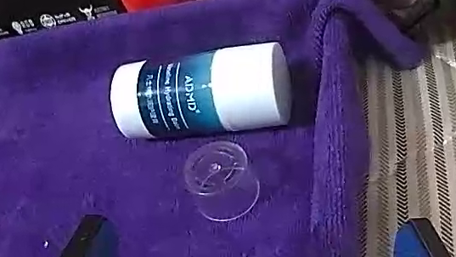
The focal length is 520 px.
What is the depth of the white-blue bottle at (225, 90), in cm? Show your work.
Real size ≈ 8.0 cm
Edge pixels: (109, 107), (290, 82)
Size in pixels = √((290 − 109)² + (107 − 82)²) = 183 px
Distance = focal length × real size / size in pixels = 520 × 8.0 / 183 = 22.7 cm
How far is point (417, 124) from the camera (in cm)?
21.5
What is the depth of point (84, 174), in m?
0.238
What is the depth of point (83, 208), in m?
0.223
